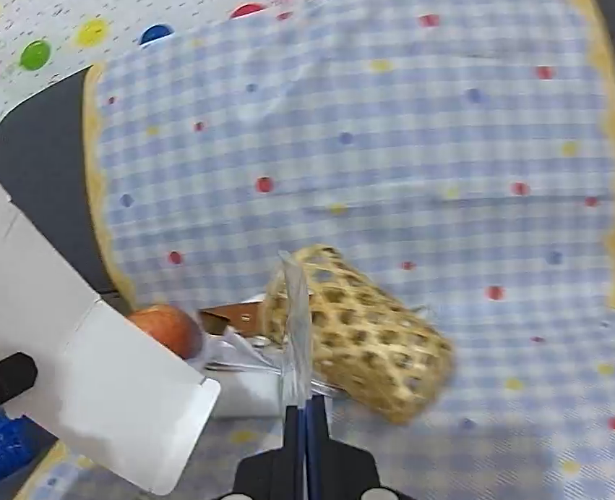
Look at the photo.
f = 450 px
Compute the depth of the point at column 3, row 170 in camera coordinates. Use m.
Somewhere near 0.483 metres.
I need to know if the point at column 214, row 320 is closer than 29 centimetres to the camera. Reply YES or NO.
NO
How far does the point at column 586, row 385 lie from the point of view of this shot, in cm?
It's roughly 30.1 centimetres from the lens.
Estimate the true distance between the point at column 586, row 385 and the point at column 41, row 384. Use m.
~0.383 metres
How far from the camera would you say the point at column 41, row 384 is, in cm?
Approximately 18.7 centimetres.
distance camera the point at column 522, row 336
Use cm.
Close to 38.7 centimetres.
